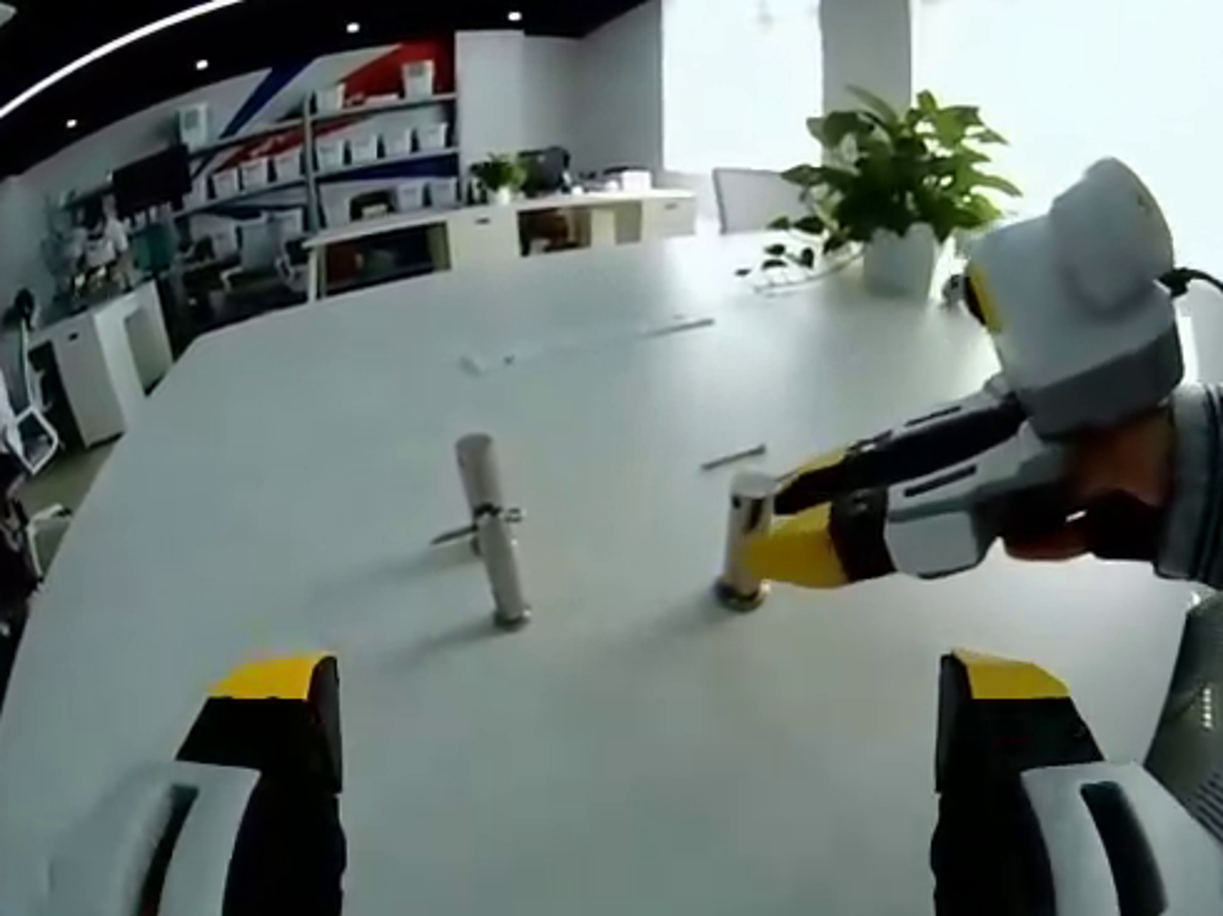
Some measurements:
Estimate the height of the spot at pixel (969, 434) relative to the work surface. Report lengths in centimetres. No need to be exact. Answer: 10 cm
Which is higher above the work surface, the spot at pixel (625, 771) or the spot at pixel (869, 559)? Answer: the spot at pixel (869, 559)
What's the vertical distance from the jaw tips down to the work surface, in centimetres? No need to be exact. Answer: 8 cm
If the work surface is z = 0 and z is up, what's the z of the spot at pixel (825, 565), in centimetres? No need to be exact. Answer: 6 cm
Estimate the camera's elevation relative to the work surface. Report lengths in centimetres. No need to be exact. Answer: 19 cm
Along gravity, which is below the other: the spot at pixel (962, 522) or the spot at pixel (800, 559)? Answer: the spot at pixel (800, 559)
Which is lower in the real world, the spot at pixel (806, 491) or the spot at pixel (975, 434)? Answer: the spot at pixel (806, 491)
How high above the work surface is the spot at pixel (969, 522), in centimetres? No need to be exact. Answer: 9 cm
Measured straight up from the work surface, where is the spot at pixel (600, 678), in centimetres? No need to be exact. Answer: 0 cm
